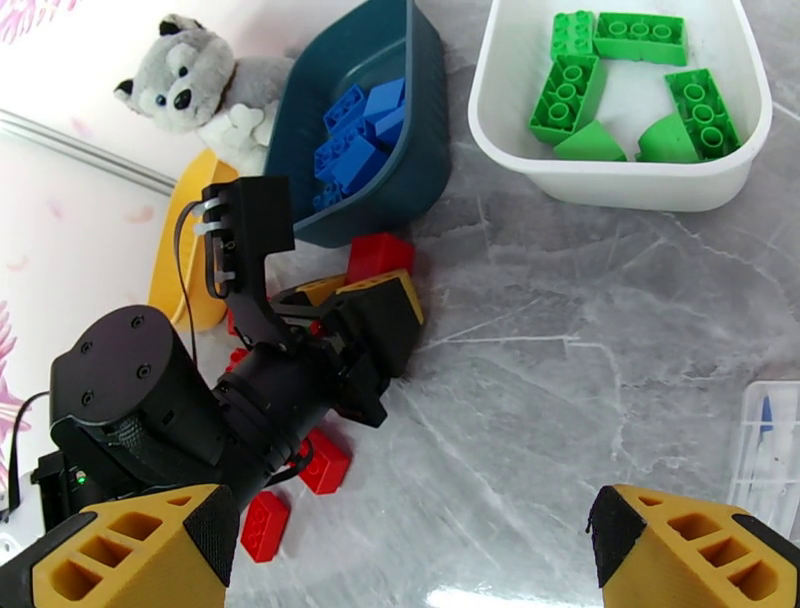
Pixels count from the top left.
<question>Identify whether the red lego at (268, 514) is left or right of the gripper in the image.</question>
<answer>left</answer>
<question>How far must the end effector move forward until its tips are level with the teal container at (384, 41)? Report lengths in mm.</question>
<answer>392</answer>
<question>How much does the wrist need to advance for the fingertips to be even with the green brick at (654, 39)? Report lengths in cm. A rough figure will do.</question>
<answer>19</answer>
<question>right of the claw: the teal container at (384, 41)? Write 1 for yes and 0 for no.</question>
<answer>0</answer>
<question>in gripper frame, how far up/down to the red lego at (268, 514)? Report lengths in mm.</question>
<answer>down 210</answer>
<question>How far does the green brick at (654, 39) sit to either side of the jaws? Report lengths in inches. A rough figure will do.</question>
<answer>right 6</answer>
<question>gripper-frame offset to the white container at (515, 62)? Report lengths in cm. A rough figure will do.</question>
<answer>right 6, then up 12, then forward 22</answer>
